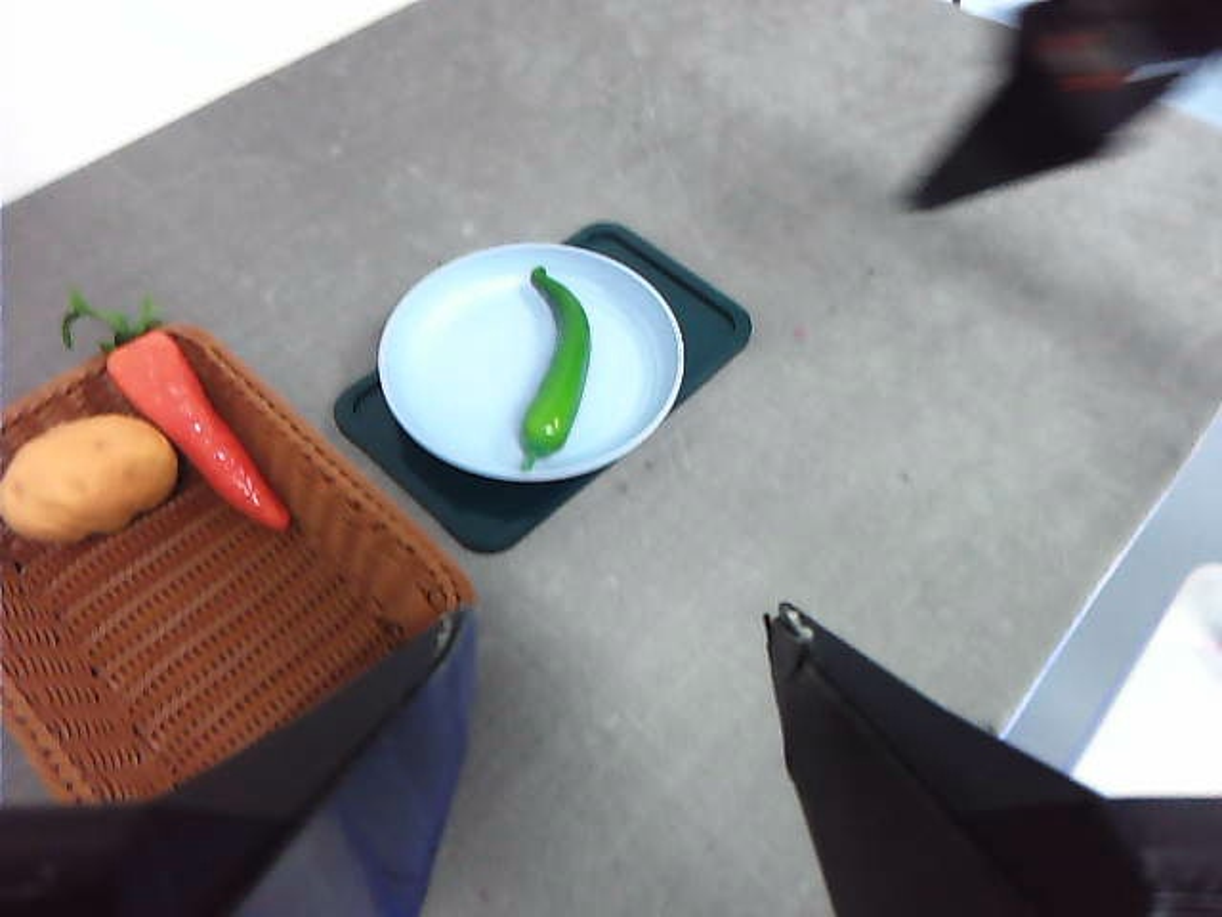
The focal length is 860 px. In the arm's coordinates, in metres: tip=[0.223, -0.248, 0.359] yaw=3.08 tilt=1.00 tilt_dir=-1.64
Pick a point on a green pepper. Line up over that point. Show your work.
Green pepper: at (548, 419)
Going straight down, the gripper lands: below the picture
Gap right in the picture ≈ -0.046 m
Gap up in the picture ≈ 0.293 m
Picture right, in the arm's axes = (cos(yaw), sin(yaw)) = (cos(3.08), sin(3.08)) = (-0.998, 0.062)
Picture up, in the arm's axes = (-sin(yaw), cos(yaw)) = (-0.062, -0.998)
Move = gap right × picture right + gap up × picture up = -0.046 × (-0.998, 0.062) + 0.293 × (-0.062, -0.998) = (0.028, -0.295) m
New position = tip + move = (0.223, -0.248) + (0.028, -0.295) = (0.251, -0.543) m
Distance to move = √(0.028² + (-0.295)²) = 0.296 m
Lined up to begin with (within 0.02 m)? 0.296 ≥ 0.02, so no
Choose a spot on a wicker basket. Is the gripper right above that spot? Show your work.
Wicker basket: at (172, 639)
Going straight down, the gripper lands: below the picture
Gap right in the picture ≈ -0.245 m
Gap up in the picture ≈ 0.150 m
Picture right, in the arm's axes = (cos(yaw), sin(yaw)) = (cos(3.08), sin(3.08)) = (-0.998, 0.062)
Picture up, in the arm's axes = (-sin(yaw), cos(yaw)) = (-0.062, -0.998)
Move = gap right × picture right + gap up × picture up = -0.245 × (-0.998, 0.062) + 0.150 × (-0.062, -0.998) = (0.235, -0.165) m
New position = tip + move = (0.223, -0.248) + (0.235, -0.165) = (0.458, -0.413) m
Distance to move = √(0.235² + (-0.165)²) = 0.287 m
Lined up (within 0.02 m)? 0.287 ≥ 0.02, so no
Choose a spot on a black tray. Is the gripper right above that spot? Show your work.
Black tray: at (489, 514)
Going straight down, the gripper lands: below the picture
Gap right in the picture ≈ -0.081 m
Gap up in the picture ≈ 0.237 m
Picture right, in the arm's axes = (cos(yaw), sin(yaw)) = (cos(3.08), sin(3.08)) = (-0.998, 0.062)
Picture up, in the arm's axes = (-sin(yaw), cos(yaw)) = (-0.062, -0.998)
Move = gap right × picture right + gap up × picture up = -0.081 × (-0.998, 0.062) + 0.237 × (-0.062, -0.998) = (0.066, -0.242) m
New position = tip + move = (0.223, -0.248) + (0.066, -0.242) = (0.289, -0.490) m
Distance to move = √(0.066² + (-0.242)²) = 0.251 m
Lined up (within 0.02 m)? 0.251 ≥ 0.02, so no
